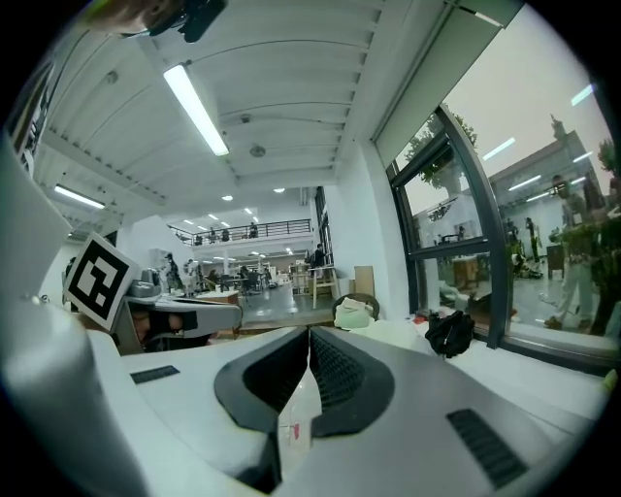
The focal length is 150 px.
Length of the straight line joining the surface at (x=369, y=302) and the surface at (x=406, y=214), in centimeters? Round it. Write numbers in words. one hundred ten centimetres
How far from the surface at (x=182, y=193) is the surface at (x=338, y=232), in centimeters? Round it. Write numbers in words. three hundred forty centimetres
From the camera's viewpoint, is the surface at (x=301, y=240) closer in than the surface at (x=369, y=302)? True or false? false
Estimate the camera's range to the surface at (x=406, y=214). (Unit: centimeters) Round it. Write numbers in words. one hundred thirty-nine centimetres
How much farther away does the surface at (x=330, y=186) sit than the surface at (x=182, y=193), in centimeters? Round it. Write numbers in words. one hundred one centimetres
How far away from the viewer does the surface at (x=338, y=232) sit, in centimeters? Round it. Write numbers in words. three hundred twelve centimetres
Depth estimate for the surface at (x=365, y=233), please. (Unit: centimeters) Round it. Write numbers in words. one hundred eighty-four centimetres
